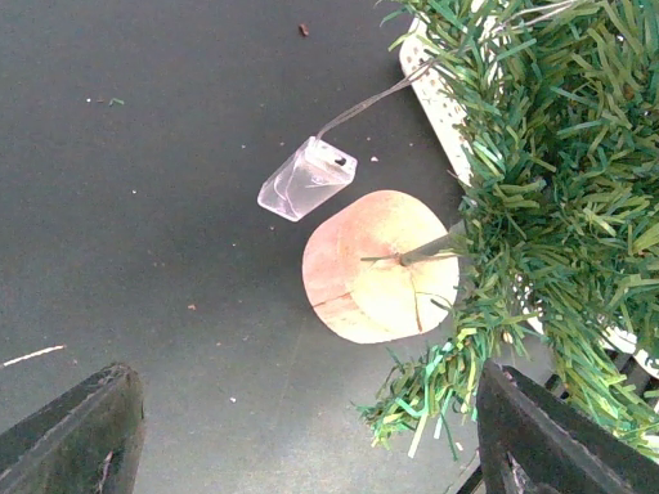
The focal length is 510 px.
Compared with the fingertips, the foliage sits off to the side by 9.6 cm right.
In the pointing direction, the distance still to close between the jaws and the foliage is 11.6 cm.
